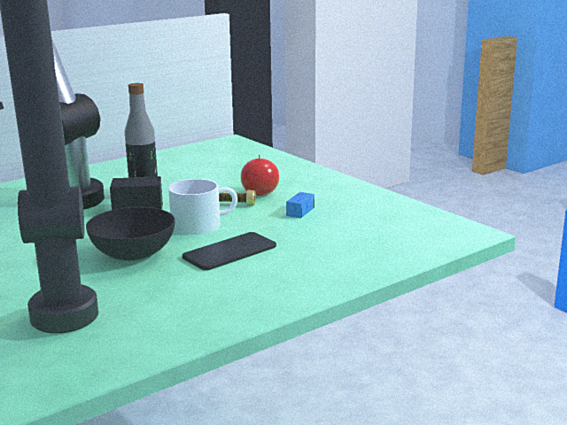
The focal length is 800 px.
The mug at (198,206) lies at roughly 1.4 meters from the camera.
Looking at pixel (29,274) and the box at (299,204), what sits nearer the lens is pixel (29,274).
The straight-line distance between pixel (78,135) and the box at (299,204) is 0.5 meters.
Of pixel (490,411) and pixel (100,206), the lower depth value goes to pixel (100,206).
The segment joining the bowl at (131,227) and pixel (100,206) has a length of 0.2 meters.
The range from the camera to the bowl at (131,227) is 1.4 meters.
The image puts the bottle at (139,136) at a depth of 1.6 meters.
